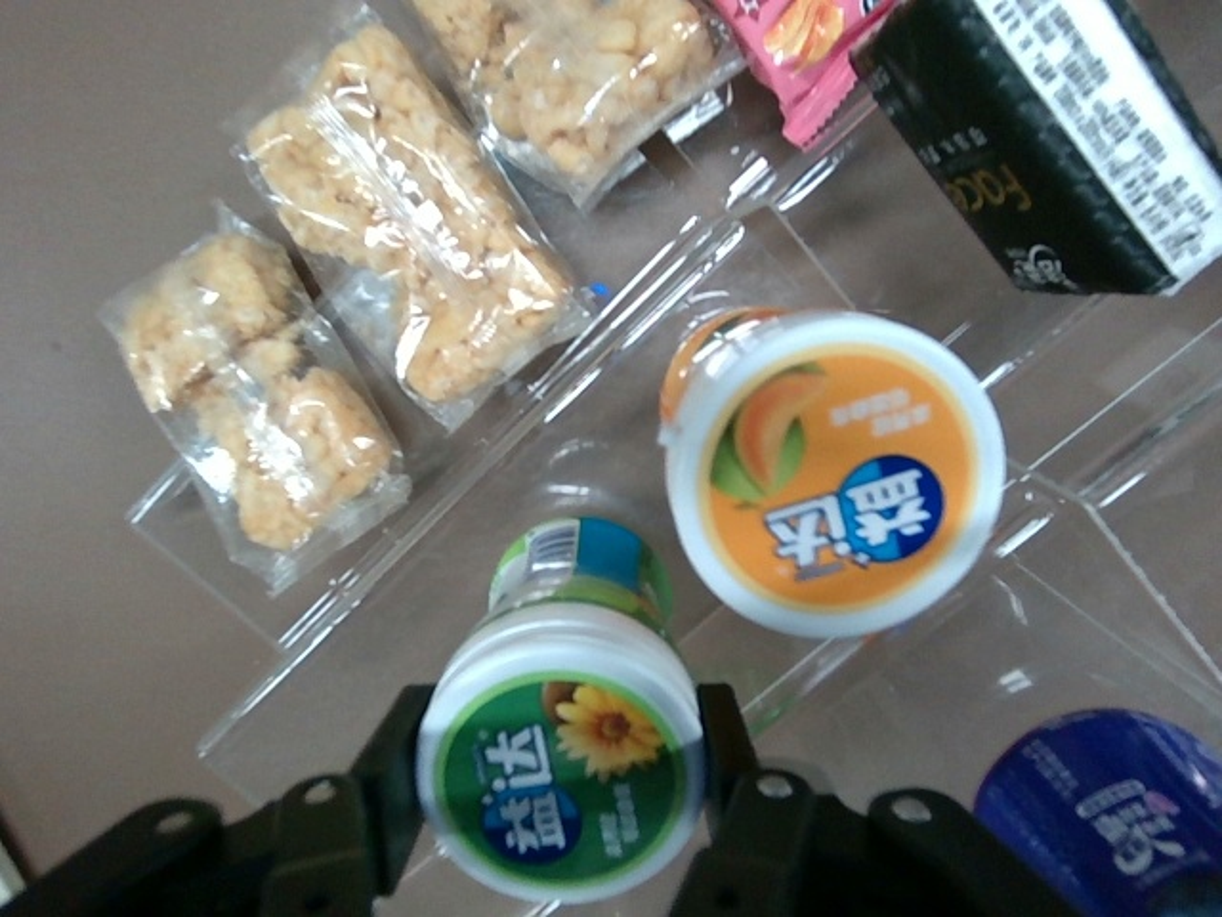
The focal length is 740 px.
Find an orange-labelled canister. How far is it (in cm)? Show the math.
Pixel: (841, 469)
Endpoints: (665, 472), (1005, 472)
Apparent size = 1005 − 665 = 340 px
True size ≈ 5.6 cm
Depth = focal length × true size / apparent size = 740 × 5.6 / 340 = 12.2 cm
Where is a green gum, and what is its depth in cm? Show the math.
Pixel: (556, 774)
Endpoints: (420, 725), (696, 698)
Apparent size = √((696 − 420)² + (725 − 698)²) = 277 px
True size ≈ 4.9 cm
Depth = focal length × true size / apparent size = 740 × 4.9 / 277 = 13.1 cm
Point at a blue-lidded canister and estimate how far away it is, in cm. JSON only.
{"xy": [1108, 824], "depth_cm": 12.7}
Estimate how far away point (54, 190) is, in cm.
27.8
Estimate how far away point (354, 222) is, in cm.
23.7
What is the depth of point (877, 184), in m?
0.26
